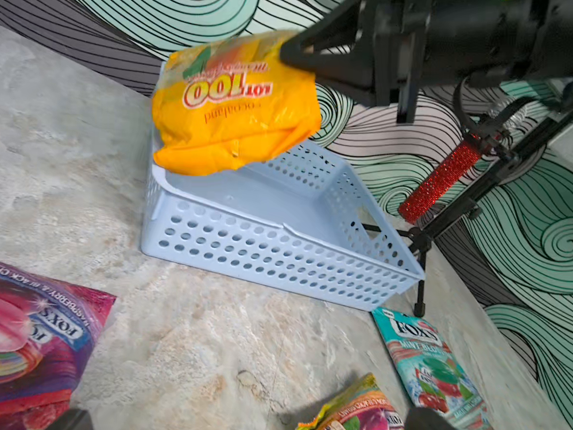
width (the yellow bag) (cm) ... 14
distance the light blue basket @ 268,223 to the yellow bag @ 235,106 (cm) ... 10
